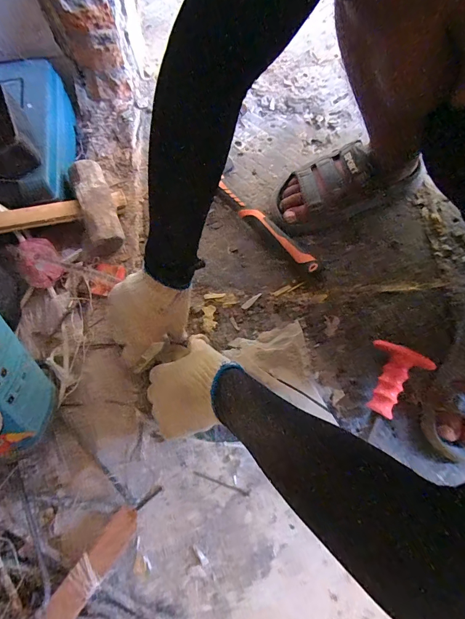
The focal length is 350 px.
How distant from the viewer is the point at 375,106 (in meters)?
0.45

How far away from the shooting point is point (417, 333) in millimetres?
561

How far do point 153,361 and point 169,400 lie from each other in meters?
0.12

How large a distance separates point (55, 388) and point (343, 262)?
20.28 inches

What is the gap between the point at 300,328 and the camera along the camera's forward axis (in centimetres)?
56.3

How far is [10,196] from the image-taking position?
55.2 centimetres

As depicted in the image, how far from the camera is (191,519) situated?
504 mm

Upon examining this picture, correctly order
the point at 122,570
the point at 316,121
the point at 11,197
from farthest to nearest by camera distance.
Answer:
the point at 316,121, the point at 11,197, the point at 122,570

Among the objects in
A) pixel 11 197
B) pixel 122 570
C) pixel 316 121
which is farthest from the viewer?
pixel 316 121

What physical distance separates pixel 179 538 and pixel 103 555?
3.89 inches

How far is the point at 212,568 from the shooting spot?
1.611 ft

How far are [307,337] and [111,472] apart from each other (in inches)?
13.77

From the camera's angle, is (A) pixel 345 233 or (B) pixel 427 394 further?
(A) pixel 345 233

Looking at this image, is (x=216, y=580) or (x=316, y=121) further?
(x=316, y=121)

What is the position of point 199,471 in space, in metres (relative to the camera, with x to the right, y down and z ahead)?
(-0.048, 0.226, 0.518)

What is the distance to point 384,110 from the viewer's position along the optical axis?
1.503 feet

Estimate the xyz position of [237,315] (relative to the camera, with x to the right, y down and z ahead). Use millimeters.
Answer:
(7, 7, 578)

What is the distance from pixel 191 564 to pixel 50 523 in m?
0.21

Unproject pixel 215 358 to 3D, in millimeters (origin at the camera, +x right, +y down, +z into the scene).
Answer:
(-22, 59, 445)

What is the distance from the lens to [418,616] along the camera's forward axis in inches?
8.51

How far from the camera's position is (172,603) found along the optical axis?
1.571 ft

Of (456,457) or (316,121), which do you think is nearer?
(456,457)

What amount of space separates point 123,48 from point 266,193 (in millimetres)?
397
